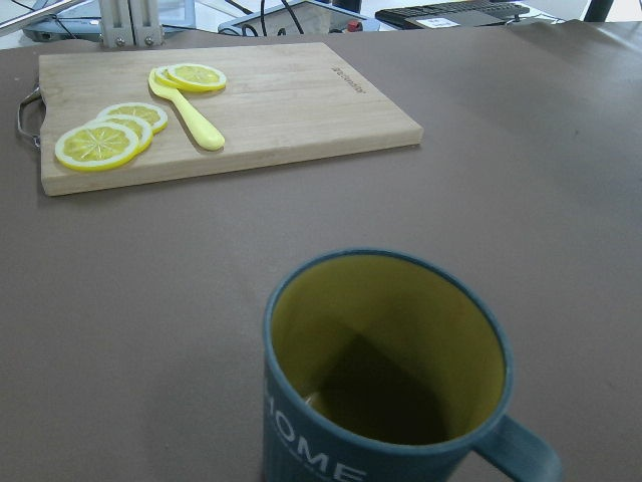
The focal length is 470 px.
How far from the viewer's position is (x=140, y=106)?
412mm

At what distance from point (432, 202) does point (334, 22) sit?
2.370ft

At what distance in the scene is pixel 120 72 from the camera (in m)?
0.471

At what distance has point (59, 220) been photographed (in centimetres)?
32.2

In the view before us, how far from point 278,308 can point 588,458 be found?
0.588 feet

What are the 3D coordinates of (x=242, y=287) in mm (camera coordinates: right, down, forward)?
(-50, 27, 292)

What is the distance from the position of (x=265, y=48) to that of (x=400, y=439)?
490 millimetres

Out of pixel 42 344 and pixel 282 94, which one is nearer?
pixel 42 344

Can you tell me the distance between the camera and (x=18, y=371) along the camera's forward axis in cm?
23.4

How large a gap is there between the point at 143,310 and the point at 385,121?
0.958 ft

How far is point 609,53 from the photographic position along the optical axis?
765 millimetres

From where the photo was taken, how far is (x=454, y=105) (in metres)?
0.537

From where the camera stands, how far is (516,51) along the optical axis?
71.7cm

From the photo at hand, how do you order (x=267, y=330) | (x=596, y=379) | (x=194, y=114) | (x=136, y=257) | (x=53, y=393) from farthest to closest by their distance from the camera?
(x=194, y=114), (x=136, y=257), (x=596, y=379), (x=53, y=393), (x=267, y=330)

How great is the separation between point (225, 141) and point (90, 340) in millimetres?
202

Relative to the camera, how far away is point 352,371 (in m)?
0.226

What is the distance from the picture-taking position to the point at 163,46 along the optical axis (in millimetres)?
565

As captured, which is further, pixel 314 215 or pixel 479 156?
pixel 479 156

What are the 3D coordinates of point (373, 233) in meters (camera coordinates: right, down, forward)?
(0.039, -0.008, 0.346)

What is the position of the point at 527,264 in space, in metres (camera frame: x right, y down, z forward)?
(0.149, 0.015, 0.337)

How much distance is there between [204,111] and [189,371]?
263 mm

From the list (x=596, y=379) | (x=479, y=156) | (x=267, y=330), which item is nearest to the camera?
(x=267, y=330)
